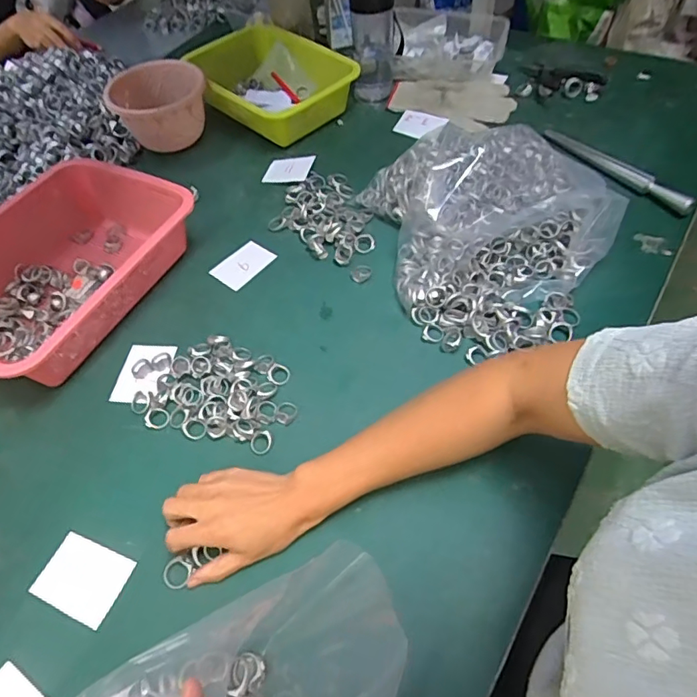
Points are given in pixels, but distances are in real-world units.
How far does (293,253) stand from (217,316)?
135 millimetres

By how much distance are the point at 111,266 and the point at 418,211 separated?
0.407m

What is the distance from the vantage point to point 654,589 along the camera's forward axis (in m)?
0.242

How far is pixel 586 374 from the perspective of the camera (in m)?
0.343

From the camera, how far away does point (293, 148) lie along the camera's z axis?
0.808m

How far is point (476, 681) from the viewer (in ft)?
1.316

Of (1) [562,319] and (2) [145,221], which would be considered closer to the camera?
(1) [562,319]

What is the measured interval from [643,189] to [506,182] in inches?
7.06

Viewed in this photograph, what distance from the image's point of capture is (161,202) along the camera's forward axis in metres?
0.666

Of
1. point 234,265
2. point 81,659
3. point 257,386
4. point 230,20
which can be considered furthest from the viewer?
point 230,20

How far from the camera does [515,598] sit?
1.381ft

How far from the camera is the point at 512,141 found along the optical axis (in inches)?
28.02

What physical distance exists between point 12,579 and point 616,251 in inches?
28.69

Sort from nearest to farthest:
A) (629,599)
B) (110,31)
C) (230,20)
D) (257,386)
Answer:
(629,599) < (257,386) < (230,20) < (110,31)

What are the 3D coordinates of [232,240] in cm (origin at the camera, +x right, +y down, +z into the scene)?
(-16.1, -15.0, 71.4)

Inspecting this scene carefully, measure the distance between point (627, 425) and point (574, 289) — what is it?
30.8 centimetres

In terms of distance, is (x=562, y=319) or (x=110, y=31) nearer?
(x=562, y=319)

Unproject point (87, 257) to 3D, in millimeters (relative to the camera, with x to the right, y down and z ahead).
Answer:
(-356, -125, 702)

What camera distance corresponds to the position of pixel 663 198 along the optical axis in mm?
673

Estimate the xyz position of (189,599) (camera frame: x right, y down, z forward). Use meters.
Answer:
(-0.132, 0.208, 0.426)

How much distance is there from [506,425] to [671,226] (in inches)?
16.48

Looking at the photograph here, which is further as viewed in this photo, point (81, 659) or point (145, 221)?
point (145, 221)

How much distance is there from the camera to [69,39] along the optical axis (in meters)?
1.029
